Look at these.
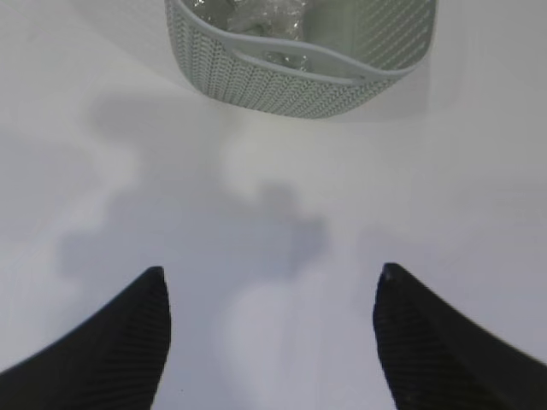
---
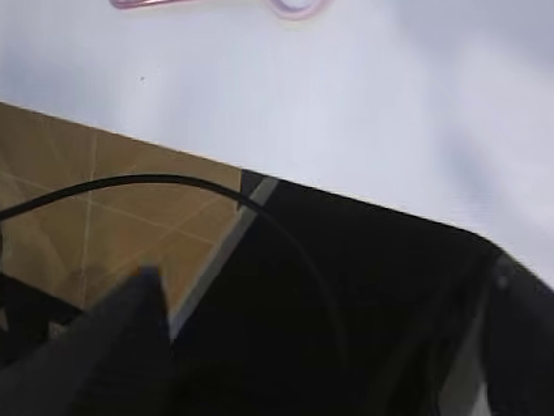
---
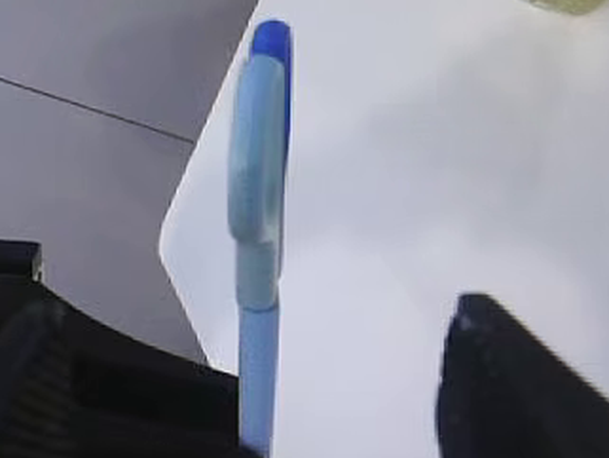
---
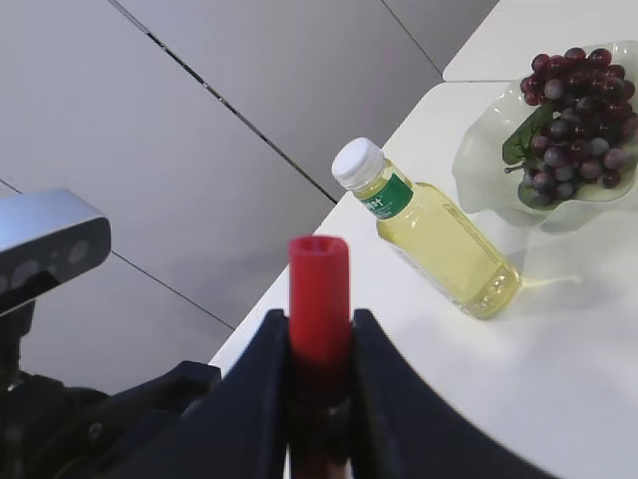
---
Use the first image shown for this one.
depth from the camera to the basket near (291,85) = 23.4 cm
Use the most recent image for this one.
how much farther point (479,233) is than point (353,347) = 33.3 cm
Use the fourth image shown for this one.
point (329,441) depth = 10.3 cm
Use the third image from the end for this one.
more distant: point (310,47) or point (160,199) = point (160,199)
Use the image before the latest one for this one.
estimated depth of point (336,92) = 61.1 cm
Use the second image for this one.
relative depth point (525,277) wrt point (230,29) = -20.6 cm
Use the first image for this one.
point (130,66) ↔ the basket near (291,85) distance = 11.6 cm
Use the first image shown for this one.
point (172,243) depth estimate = 25.4 cm
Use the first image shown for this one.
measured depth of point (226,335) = 24.7 cm
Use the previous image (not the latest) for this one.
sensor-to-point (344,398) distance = 51.9 cm
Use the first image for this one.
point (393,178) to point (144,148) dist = 17.5 cm
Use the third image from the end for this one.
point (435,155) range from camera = 28.3 cm
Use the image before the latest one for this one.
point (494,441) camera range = 10.1 cm
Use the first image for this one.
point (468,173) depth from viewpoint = 32.6 cm
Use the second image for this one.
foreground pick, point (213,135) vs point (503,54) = point (503,54)
